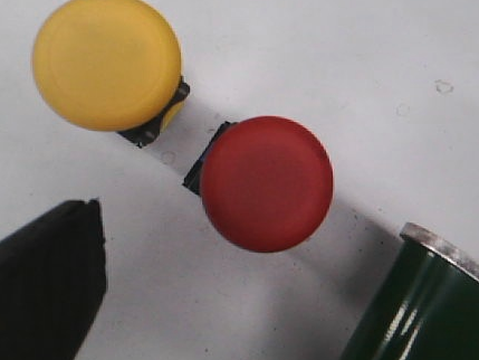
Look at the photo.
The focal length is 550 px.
- To crop away whatever lies beyond the yellow button located at (x=107, y=54), on the side opposite the red button located at (x=266, y=174), which edge of the image would you trim, right or left? Return JSON.
- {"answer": "left"}
- Numbering the items starting from the image's left edge, which gets number 1, the red button located at (x=266, y=174) or the yellow button located at (x=107, y=54)? Return JSON.
- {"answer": "the yellow button"}
